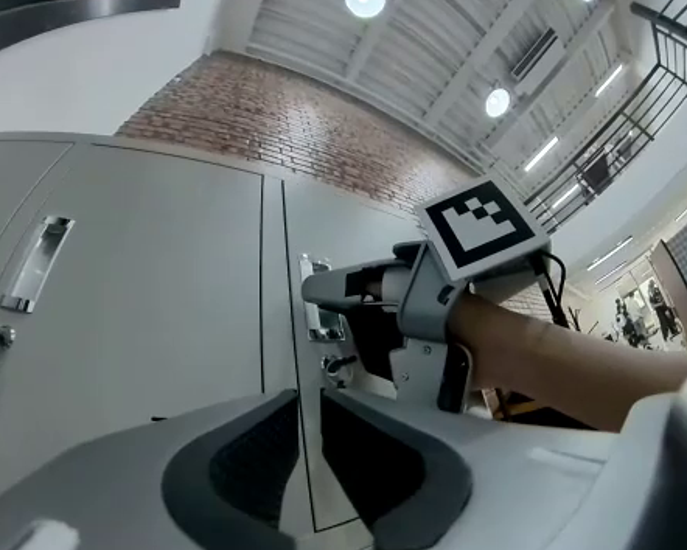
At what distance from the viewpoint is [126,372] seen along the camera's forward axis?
0.121m

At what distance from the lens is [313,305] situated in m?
0.244

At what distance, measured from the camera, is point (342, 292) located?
0.185m

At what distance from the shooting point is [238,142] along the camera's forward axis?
3.448 feet

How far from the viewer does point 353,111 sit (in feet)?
8.289

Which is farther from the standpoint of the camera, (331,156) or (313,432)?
(331,156)

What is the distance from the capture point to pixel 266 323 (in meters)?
0.207

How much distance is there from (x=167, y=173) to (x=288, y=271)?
0.205 meters

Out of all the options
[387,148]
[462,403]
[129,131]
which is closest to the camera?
[462,403]

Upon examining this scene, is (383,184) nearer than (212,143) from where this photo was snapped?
No

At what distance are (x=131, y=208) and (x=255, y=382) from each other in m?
0.224

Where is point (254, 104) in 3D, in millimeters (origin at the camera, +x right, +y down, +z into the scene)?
(-609, -1245, 1406)

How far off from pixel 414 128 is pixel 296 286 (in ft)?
15.692

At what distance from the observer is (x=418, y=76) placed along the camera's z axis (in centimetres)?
334.9

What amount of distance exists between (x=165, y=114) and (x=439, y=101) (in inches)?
181.55

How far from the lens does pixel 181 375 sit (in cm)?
14.3

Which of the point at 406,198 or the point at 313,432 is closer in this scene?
the point at 313,432

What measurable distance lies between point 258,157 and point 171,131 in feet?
1.514

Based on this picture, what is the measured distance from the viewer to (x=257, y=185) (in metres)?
0.307

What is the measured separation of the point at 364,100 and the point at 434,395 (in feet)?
14.294

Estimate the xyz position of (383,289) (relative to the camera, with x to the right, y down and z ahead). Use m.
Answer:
(0.029, 0.011, 0.169)

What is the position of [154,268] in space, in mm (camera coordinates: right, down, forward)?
(-171, -7, 173)

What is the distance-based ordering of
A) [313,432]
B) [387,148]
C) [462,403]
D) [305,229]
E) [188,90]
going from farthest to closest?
[387,148] → [188,90] → [305,229] → [313,432] → [462,403]
